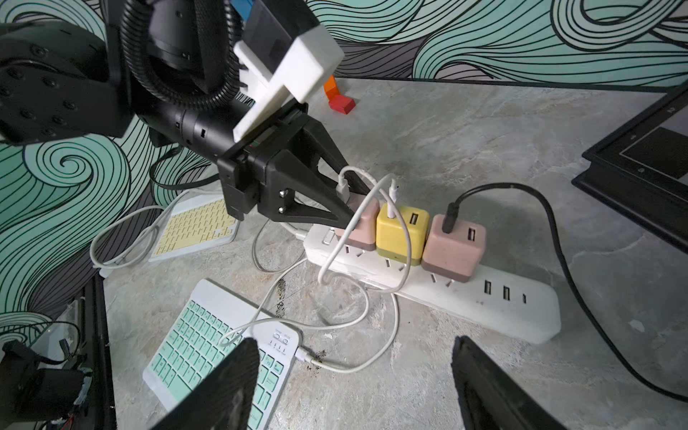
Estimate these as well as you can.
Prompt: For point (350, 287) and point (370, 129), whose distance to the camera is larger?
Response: Point (370, 129).

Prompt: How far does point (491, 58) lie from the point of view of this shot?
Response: 387 millimetres.

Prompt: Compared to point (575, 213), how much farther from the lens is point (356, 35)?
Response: 282 millimetres.

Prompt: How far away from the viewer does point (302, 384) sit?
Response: 270 millimetres.

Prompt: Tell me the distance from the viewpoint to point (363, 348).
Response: 261 millimetres.

